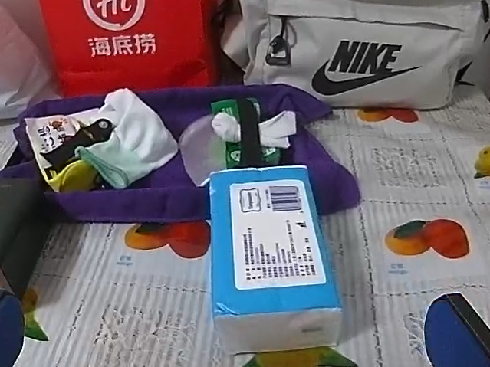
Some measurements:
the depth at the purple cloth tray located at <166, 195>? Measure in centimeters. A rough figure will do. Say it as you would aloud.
Forty-four centimetres

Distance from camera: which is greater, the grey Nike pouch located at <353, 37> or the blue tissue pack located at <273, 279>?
The grey Nike pouch

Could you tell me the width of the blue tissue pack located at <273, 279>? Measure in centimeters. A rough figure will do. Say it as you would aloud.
Nine centimetres

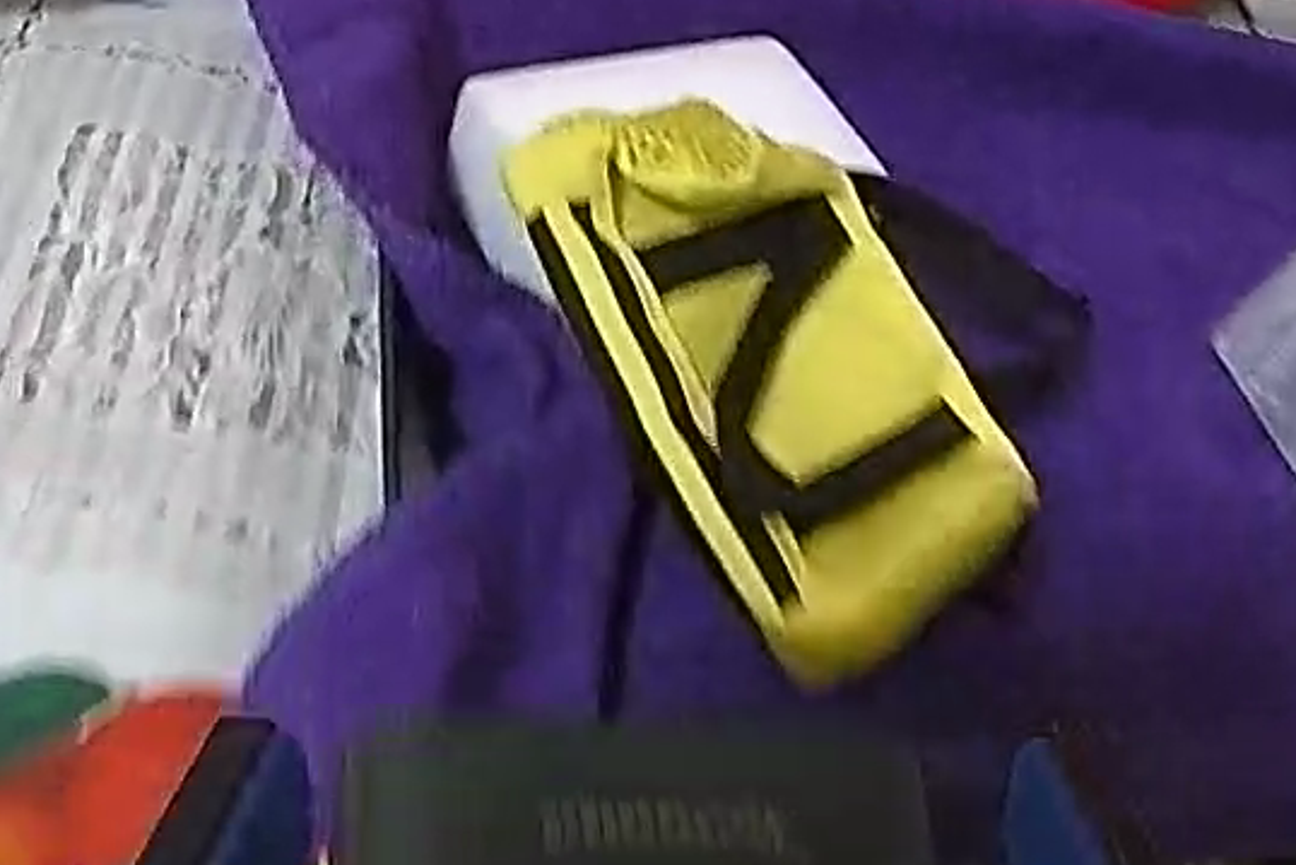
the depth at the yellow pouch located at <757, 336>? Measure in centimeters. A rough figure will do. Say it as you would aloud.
Twenty-six centimetres

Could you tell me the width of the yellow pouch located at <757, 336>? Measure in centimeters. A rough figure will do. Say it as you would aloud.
Ten centimetres

